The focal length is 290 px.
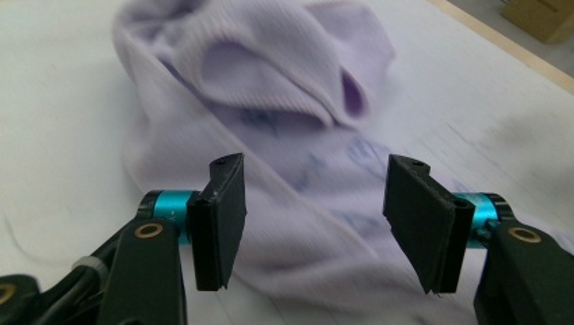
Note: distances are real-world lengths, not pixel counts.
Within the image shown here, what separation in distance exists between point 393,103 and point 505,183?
0.331 ft

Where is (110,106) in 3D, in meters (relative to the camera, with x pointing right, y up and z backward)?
(-0.111, 0.035, -0.183)

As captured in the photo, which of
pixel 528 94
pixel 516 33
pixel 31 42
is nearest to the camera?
pixel 31 42

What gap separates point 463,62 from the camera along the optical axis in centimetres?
31.2

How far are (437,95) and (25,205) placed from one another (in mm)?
300

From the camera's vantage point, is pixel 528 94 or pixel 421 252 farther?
pixel 528 94

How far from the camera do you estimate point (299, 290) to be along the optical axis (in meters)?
0.13

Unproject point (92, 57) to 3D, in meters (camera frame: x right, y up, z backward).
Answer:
(-0.137, 0.074, -0.206)

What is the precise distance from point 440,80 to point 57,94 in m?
0.31

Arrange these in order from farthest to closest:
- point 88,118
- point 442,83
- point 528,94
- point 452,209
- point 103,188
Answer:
point 528,94 > point 442,83 > point 88,118 > point 103,188 > point 452,209

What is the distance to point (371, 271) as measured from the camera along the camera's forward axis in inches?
4.57

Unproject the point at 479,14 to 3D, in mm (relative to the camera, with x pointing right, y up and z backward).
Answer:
(1445, 1113, -2186)

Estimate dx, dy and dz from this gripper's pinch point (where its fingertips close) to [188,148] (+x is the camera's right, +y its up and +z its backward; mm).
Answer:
(-56, 14, -26)

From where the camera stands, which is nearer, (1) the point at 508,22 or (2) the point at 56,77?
(2) the point at 56,77

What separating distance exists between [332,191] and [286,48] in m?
0.08

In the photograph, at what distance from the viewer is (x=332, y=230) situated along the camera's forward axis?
0.388ft

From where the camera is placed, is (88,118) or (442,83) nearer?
(88,118)

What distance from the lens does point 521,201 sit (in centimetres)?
20.6

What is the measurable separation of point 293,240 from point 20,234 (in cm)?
12.3

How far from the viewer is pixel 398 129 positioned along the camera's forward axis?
0.738 feet

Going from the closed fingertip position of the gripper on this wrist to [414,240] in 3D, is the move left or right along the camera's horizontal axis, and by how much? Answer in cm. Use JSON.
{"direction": "right", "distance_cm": 2.5}

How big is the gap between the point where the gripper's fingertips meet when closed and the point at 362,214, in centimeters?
5.0

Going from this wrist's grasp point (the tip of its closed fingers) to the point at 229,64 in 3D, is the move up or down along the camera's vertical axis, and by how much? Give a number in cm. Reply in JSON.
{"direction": "up", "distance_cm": 5.2}

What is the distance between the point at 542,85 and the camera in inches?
12.44

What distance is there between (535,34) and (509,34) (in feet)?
0.66

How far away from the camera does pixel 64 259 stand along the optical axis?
12.8 centimetres

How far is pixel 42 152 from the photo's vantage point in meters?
0.16
